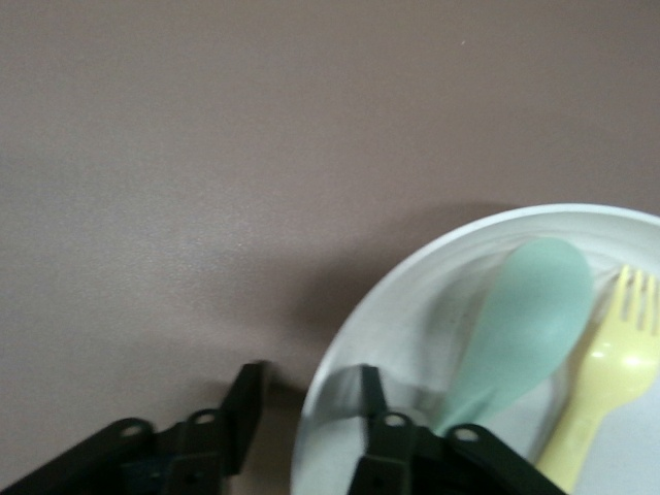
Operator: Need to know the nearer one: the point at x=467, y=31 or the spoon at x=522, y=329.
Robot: spoon at x=522, y=329
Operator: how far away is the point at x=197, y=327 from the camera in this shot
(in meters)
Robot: 0.162
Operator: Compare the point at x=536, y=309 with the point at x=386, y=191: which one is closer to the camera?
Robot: point at x=536, y=309
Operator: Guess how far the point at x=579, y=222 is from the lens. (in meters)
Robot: 0.151
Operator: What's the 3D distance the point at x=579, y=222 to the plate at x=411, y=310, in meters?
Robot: 0.072
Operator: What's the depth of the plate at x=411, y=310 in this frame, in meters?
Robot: 0.160
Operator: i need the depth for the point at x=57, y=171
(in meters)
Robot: 0.165
